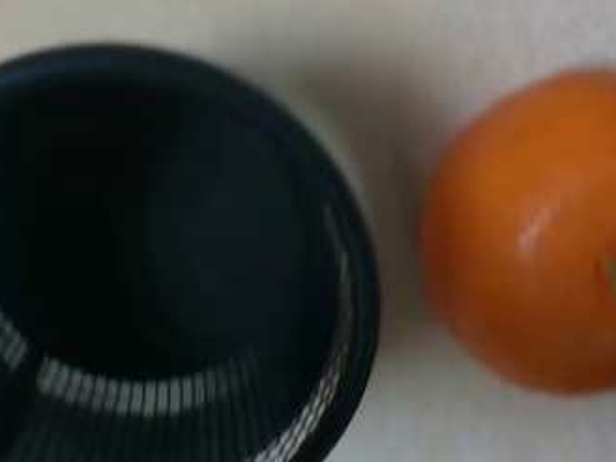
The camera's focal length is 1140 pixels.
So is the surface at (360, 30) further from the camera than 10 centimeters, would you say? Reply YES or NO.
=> YES.
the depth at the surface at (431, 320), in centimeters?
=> 29.0 centimeters or so.
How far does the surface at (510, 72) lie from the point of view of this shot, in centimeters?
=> I'd estimate 28.2 centimeters.
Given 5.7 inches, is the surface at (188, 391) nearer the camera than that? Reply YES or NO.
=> NO.
